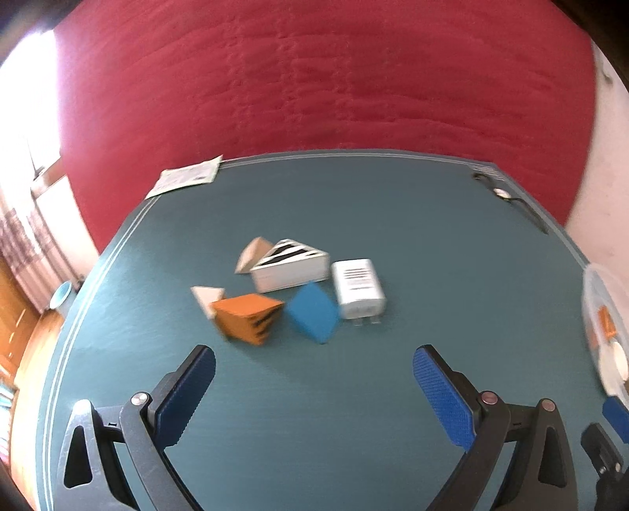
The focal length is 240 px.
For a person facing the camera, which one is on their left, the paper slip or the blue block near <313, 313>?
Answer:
the blue block
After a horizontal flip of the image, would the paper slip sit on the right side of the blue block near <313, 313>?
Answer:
yes
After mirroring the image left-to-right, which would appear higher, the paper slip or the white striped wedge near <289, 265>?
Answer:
the paper slip
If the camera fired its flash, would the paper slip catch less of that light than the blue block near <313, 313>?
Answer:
yes
